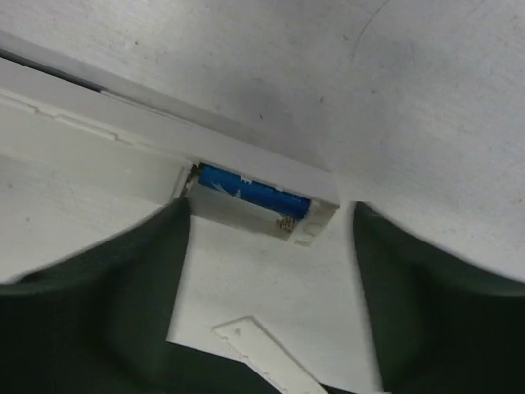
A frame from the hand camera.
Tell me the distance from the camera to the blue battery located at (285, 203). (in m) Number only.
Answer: 0.15
